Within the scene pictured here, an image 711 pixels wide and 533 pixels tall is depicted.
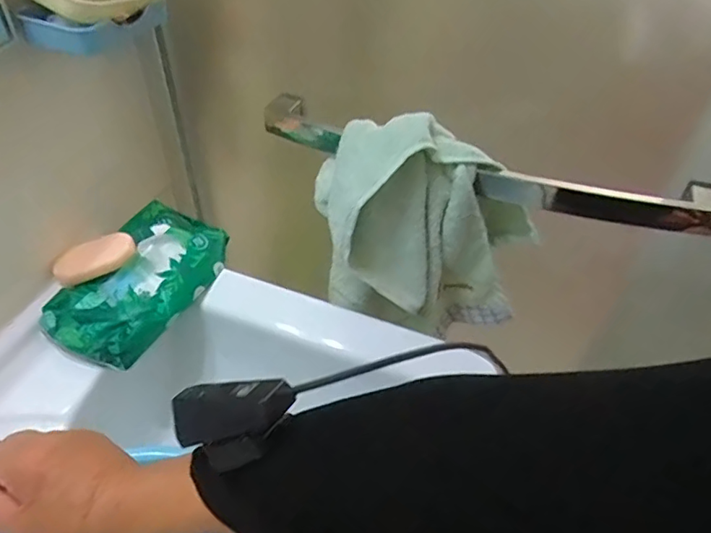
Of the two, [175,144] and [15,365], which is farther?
[175,144]

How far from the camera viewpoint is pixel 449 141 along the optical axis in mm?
554

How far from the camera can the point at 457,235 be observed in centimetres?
57.7

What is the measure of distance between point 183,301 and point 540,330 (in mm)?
454

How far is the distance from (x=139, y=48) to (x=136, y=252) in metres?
0.249

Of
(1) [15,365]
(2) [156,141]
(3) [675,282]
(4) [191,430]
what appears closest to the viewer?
(4) [191,430]

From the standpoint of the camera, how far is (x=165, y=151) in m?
0.761

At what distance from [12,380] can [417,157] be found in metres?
0.460

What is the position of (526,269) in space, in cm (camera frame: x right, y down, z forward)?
(21.1, 0.4, 69.5)

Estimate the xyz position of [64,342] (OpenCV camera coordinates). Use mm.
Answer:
(-294, 77, 571)

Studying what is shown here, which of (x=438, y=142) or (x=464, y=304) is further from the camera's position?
(x=464, y=304)

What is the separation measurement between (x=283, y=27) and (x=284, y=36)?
15 mm

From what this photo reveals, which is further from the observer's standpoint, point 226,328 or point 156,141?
point 156,141

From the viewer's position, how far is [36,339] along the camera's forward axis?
59.4 cm

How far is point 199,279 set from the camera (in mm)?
631

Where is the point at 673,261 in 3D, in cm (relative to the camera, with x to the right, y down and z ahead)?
(35.5, -0.6, 62.9)

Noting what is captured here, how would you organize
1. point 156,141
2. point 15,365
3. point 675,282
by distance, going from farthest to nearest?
point 156,141 > point 675,282 > point 15,365

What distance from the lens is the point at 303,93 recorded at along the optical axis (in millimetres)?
1038

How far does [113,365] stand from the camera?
0.575 metres

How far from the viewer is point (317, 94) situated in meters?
1.023

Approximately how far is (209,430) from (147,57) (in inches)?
20.52

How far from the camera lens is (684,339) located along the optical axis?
700mm

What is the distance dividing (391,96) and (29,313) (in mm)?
603
